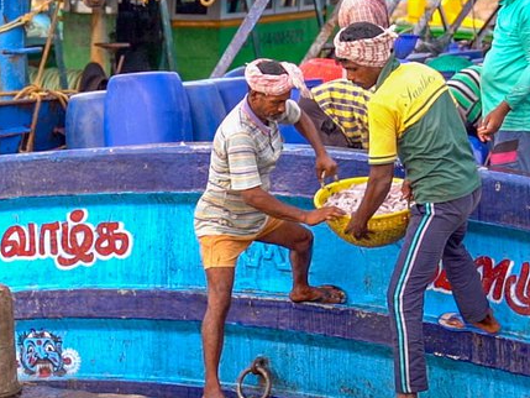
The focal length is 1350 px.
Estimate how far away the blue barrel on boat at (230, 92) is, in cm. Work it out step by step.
Opposite edges: (214, 79), (227, 113)
Real size ≈ 23.2 cm
Apparent size = √((227 − 214)² + (113 − 79)²) = 36 px
Depth = focal length × real size ÷ apparent size = 1350 × 23.2 ÷ 36 = 870.0 cm
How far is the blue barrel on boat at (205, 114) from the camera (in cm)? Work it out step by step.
Opposite edges: (200, 80), (211, 140)
Real size ≈ 37.4 cm
Apparent size = √((211 − 200)² + (140 − 80)²) = 61 px
Depth = focal length × real size ÷ apparent size = 1350 × 37.4 ÷ 61 = 827.7 cm
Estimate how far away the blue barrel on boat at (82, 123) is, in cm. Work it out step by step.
Opposite edges: (85, 92), (84, 148)
Real size ≈ 34.9 cm
Apparent size = √((85 − 84)² + (148 − 92)²) = 56 px
Depth = focal length × real size ÷ apparent size = 1350 × 34.9 ÷ 56 = 841.3 cm
